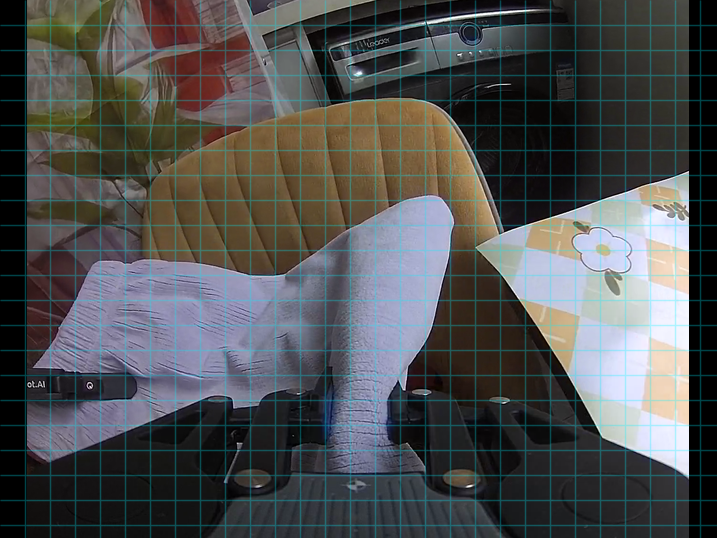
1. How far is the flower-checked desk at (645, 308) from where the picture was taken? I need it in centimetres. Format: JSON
{"answer_cm": 18.3}
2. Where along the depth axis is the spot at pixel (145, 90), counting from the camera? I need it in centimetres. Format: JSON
{"answer_cm": 33.1}
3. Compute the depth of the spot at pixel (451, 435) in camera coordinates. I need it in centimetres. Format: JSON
{"answer_cm": 7.1}
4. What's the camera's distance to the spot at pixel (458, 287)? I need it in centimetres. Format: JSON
{"answer_cm": 30.5}
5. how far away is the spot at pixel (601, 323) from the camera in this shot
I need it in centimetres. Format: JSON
{"answer_cm": 19.0}
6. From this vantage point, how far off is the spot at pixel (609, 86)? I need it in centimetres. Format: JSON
{"answer_cm": 56.4}
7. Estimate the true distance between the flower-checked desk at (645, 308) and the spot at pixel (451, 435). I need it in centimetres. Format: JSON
{"answer_cm": 20.9}
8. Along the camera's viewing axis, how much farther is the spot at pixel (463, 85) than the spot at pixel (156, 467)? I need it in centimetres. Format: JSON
{"answer_cm": 59.3}
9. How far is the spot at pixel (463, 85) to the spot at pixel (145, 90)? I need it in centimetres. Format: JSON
{"answer_cm": 58.4}
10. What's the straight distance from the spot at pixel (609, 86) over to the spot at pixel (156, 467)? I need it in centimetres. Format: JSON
{"answer_cm": 90.0}
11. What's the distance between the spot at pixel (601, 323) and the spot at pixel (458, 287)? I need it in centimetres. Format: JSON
{"answer_cm": 13.6}
